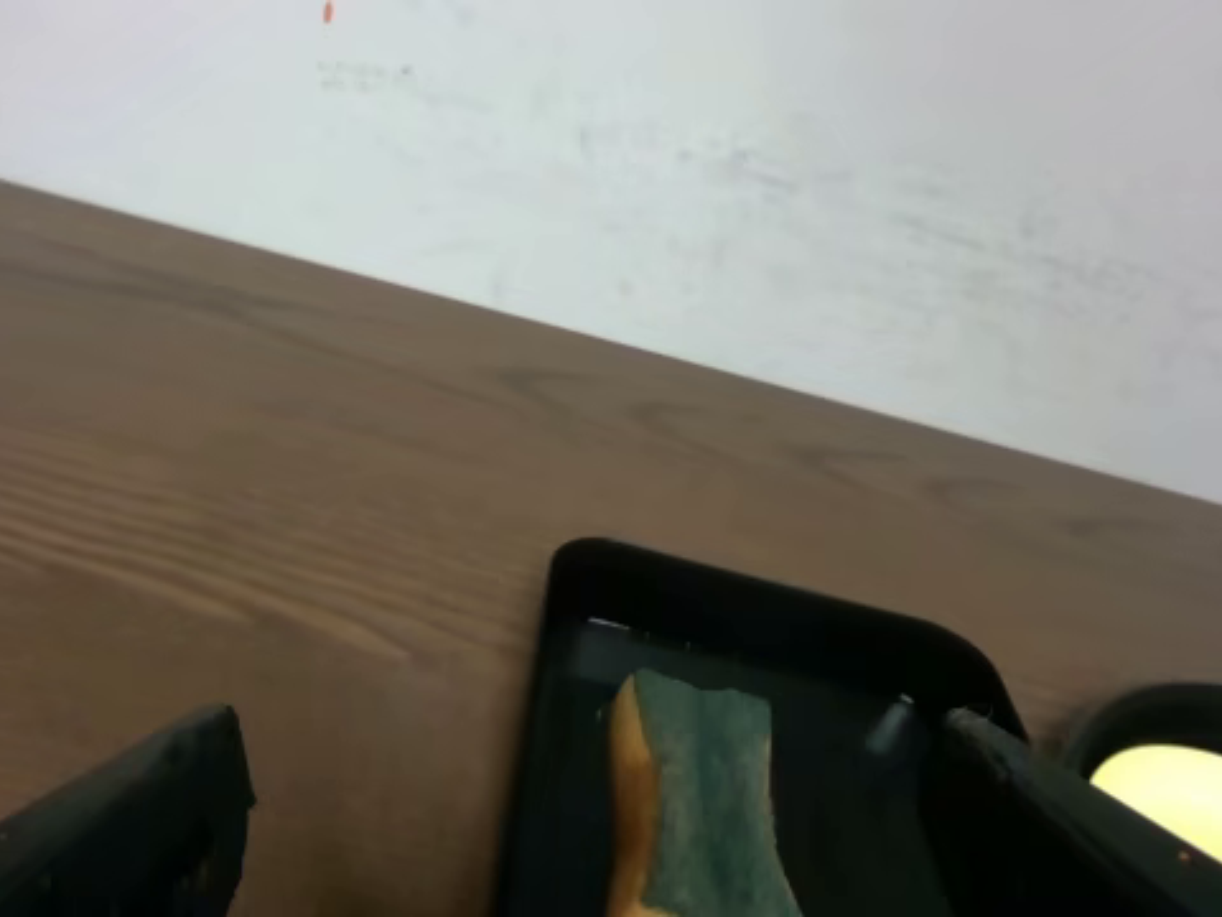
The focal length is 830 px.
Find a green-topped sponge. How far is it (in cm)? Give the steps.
Location: (691, 737)
Opposite edges: (614, 793), (767, 793)
Span in pixels = 767 - 614 = 153 px
True span ≈ 4.9 cm
Depth = focal length · true span / span in pixels = 830 · 4.9 / 153 = 26.6 cm
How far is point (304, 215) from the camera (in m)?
0.55
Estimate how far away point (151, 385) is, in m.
0.41
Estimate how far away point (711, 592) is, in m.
0.34
